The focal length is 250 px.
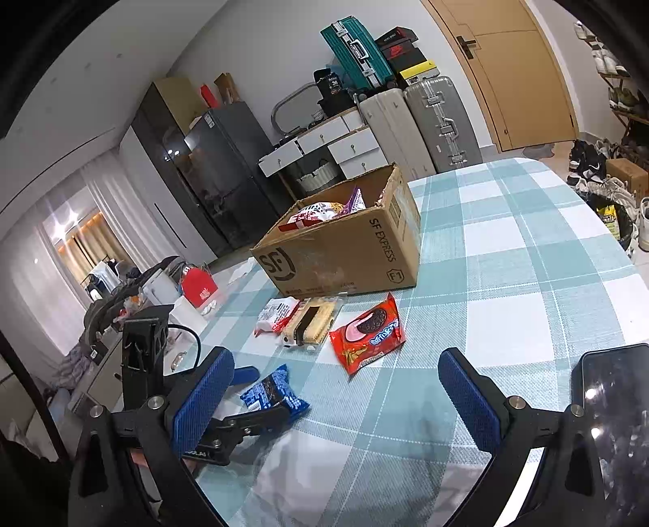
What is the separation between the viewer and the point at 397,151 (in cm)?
150.5

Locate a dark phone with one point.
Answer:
[616,405]

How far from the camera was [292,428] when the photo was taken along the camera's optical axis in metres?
0.198

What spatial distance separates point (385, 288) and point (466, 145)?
1546 millimetres

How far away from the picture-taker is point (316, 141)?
1625 mm

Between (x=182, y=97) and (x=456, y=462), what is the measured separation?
10.515ft

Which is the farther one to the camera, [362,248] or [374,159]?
[374,159]

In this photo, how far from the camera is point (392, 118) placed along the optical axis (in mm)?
1349

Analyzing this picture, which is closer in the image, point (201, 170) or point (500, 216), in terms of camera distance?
point (500, 216)

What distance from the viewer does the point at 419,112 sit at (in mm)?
1258

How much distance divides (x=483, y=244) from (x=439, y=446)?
23.1 centimetres

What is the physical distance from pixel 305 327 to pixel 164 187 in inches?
127.93

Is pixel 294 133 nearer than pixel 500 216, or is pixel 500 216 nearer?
pixel 500 216

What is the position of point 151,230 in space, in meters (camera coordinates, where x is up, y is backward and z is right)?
(0.715, -2.781, -2.622)

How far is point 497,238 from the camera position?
25.6 cm

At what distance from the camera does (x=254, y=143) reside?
1998 millimetres

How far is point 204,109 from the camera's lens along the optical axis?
6.379 ft

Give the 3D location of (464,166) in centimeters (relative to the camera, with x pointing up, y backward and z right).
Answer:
(76.5, -137.0, 85.4)
